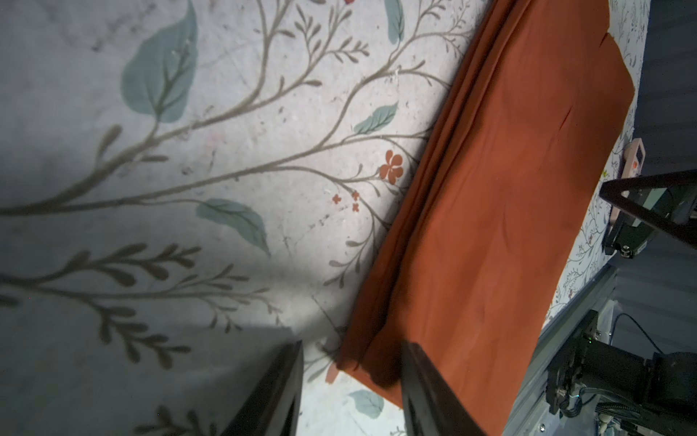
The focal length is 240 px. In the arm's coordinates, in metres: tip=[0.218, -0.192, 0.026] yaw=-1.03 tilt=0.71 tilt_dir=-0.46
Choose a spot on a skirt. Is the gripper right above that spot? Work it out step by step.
Skirt: at (362, 362)
Spot straight below the gripper: (328, 337)
Error right in the image: about 0.013 m
Error up in the image: about -0.011 m
Image right, in the arm's axes = (cos(yaw), sin(yaw)) = (cos(-1.03), sin(-1.03)) = (0.515, -0.857)
Image up, in the arm's axes = (-sin(yaw), cos(yaw)) = (0.857, 0.515)
Move = error right * image right + error up * image up = 0.013 * (0.515, -0.857) + (-0.011) * (0.857, 0.515) = (-0.003, -0.017) m
New position = tip + move = (0.218, -0.192) + (-0.003, -0.017) = (0.215, -0.209) m
Distance to move = sqrt((-0.003)^2 + (-0.017)^2) = 0.017 m
Lined up (within 0.02 m)? 0.017 < 0.02, so yes
